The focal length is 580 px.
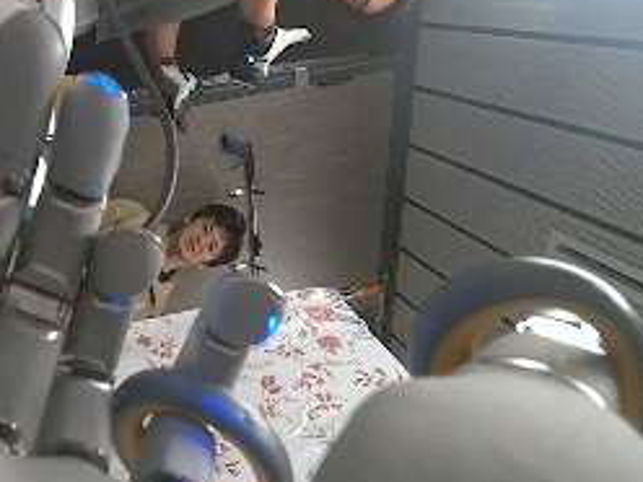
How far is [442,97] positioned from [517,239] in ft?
1.84

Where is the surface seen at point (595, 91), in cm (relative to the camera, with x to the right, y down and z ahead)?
(63.7, -32.9, 181.3)

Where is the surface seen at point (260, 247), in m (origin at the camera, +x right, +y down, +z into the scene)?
(-0.258, 0.024, 2.451)

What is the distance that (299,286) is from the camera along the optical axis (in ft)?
8.61

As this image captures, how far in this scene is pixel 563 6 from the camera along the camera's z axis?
186.5 centimetres

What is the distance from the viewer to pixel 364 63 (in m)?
2.41

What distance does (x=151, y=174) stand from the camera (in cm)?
209.0

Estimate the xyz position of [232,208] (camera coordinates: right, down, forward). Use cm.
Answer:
(-34.1, -11.6, 222.6)

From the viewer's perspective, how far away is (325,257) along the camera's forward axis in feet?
8.64

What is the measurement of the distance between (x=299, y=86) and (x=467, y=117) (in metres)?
0.57

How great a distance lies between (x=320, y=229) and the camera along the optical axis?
256.9 cm

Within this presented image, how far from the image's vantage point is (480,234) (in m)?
2.28

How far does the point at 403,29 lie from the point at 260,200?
75.2cm

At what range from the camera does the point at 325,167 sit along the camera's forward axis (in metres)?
2.48

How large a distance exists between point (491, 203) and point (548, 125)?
1.067ft

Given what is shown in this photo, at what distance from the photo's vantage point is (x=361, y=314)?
282.4 centimetres
